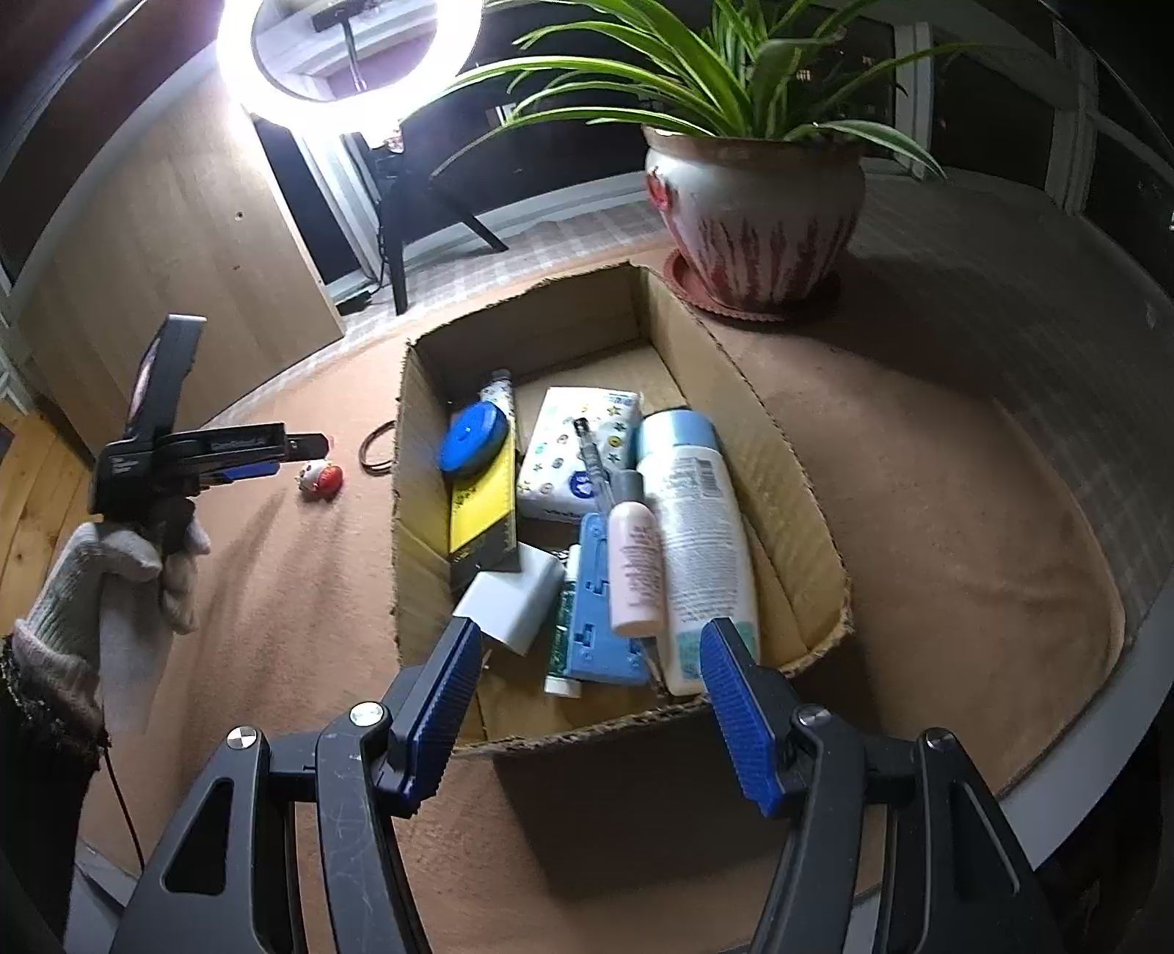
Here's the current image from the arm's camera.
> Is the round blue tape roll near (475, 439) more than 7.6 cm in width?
no
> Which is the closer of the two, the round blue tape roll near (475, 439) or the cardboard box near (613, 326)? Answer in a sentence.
The closer one is the round blue tape roll.
